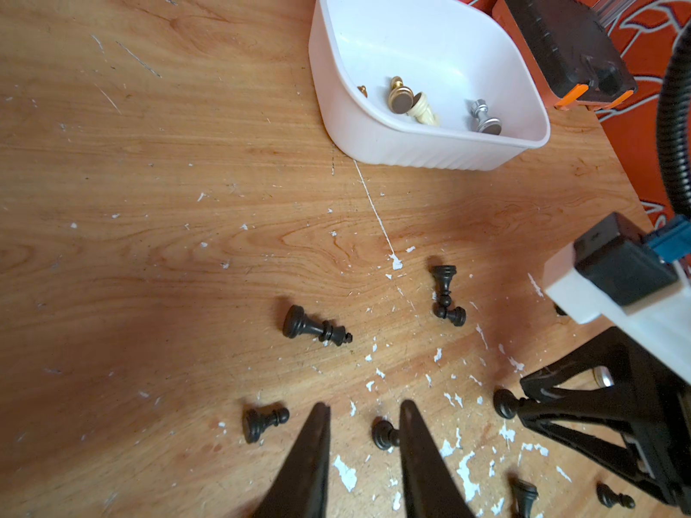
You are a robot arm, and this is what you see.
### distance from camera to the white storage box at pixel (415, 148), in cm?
about 23.5cm

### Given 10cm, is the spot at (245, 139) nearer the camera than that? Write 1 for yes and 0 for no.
0

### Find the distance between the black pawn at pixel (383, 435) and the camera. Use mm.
about 186mm

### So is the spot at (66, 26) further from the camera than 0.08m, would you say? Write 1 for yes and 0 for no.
1

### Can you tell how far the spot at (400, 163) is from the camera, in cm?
about 26.2cm

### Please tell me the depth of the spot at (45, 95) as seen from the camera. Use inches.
about 7.2in

